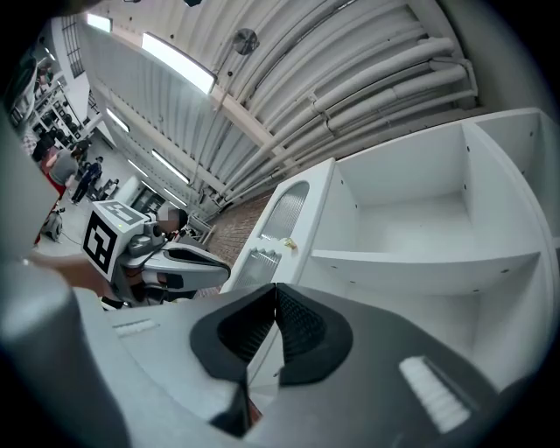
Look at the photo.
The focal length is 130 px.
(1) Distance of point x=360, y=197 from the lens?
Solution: 49 centimetres.
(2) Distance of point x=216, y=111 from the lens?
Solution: 120 centimetres.
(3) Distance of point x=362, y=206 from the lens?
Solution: 51 centimetres.
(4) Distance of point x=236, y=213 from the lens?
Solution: 248 centimetres.
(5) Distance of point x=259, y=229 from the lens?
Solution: 52 centimetres.
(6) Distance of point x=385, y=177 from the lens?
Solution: 37 centimetres.
